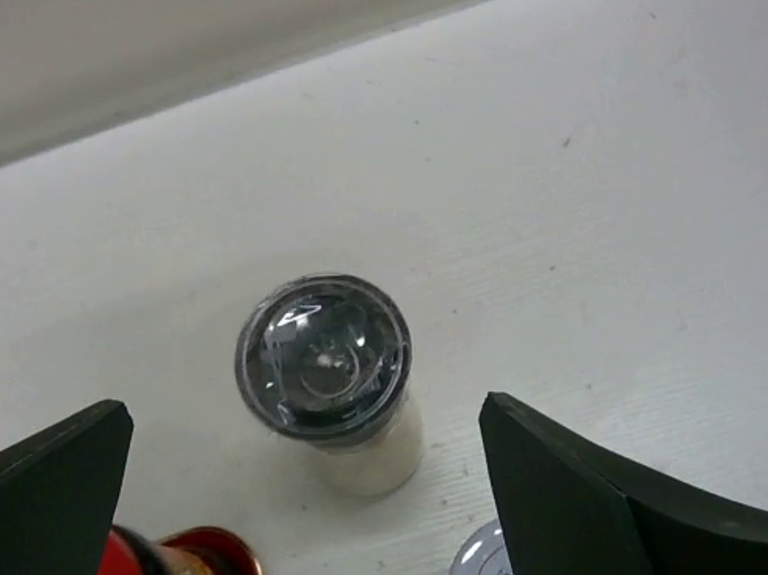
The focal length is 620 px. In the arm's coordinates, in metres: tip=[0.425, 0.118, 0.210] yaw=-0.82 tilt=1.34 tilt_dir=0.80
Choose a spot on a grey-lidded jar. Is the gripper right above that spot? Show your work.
Grey-lidded jar: at (323, 358)
Where the gripper would land: (393, 530)
Gap right in the picture ≈ -0.006 m
Gap up in the picture ≈ 0.037 m
Picture right, in the arm's axes = (cos(yaw), sin(yaw)) = (cos(-0.82), sin(-0.82)) = (0.682, -0.731)
Picture up, in the arm's axes = (-sin(yaw), cos(yaw)) = (0.731, 0.682)
Move = gap right × picture right + gap up × picture up = -0.006 × (0.682, -0.731) + 0.037 × (0.731, 0.682) = (0.023, 0.030) m
Goal = tip + move = (0.425, 0.118) + (0.023, 0.030) = (0.448, 0.148) m
Length of the move = √(0.023² + 0.030²) = 0.038 m
Lined up (within 0.02 m)? 0.038 ≥ 0.02, so no
